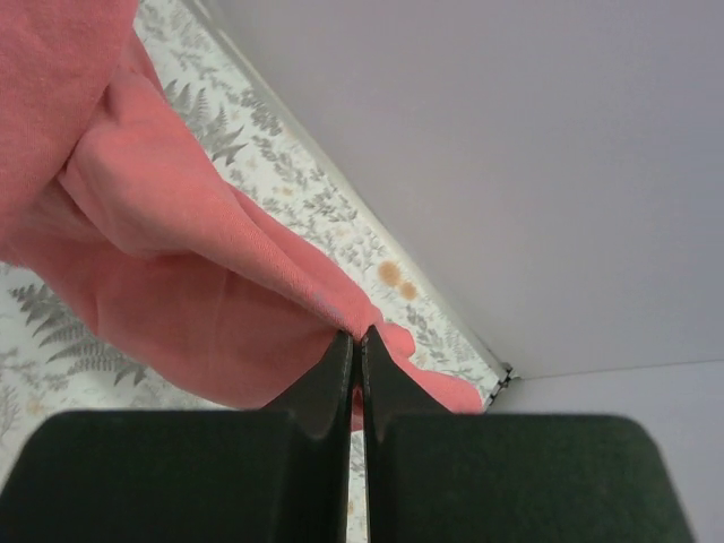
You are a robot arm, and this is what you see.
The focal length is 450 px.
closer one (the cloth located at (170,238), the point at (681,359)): The cloth located at (170,238)
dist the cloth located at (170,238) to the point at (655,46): 0.42 metres
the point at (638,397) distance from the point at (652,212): 0.24 metres
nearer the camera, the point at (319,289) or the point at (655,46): The point at (319,289)
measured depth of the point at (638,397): 0.54 metres
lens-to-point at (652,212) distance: 0.45 metres
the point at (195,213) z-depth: 0.16 metres
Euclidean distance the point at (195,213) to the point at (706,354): 0.58 metres
